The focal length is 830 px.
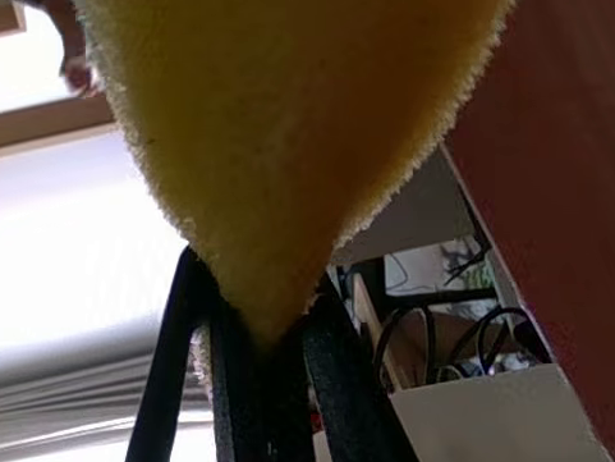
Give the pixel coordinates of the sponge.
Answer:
(294, 22)

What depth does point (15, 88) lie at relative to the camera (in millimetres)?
3997

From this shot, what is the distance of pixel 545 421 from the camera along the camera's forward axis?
1.003ft

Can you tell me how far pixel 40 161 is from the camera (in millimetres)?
3649

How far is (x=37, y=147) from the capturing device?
3.604 metres

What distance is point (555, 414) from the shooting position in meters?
0.309

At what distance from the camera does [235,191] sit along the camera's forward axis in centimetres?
9.6

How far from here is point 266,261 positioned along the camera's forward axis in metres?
0.102
